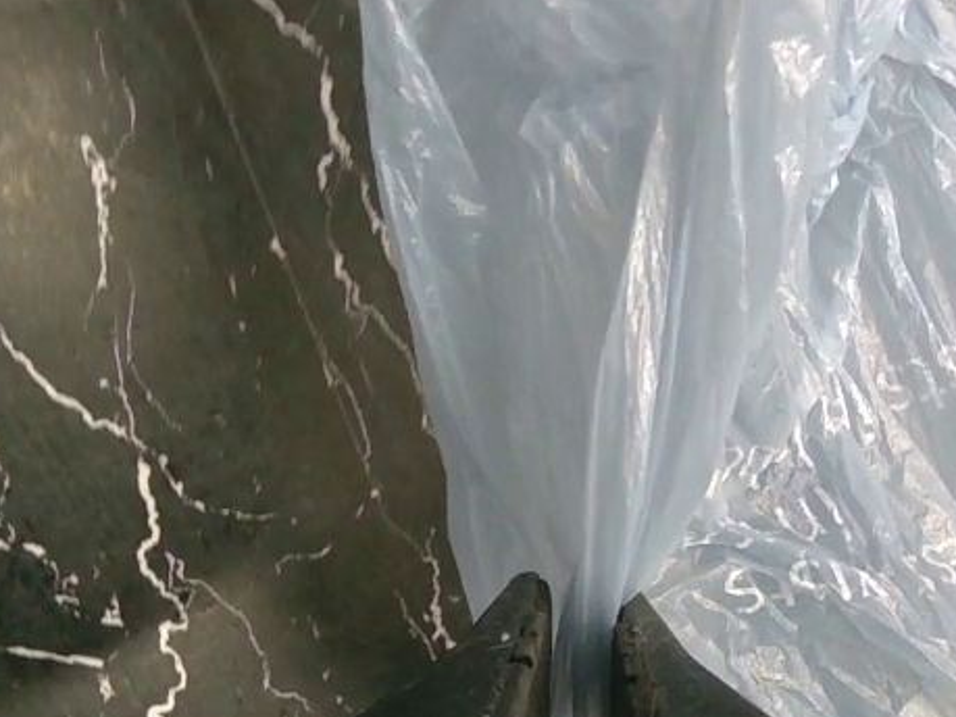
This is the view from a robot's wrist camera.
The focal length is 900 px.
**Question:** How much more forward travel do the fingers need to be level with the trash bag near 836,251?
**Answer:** Approximately 3.2 inches.

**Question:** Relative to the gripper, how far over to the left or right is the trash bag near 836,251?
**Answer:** Roughly 2.2 inches to the right for the trash bag near 836,251.

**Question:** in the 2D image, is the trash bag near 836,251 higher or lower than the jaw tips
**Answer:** The trash bag near 836,251 is higher in the 2D image.

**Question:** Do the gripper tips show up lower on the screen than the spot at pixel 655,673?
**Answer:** No.

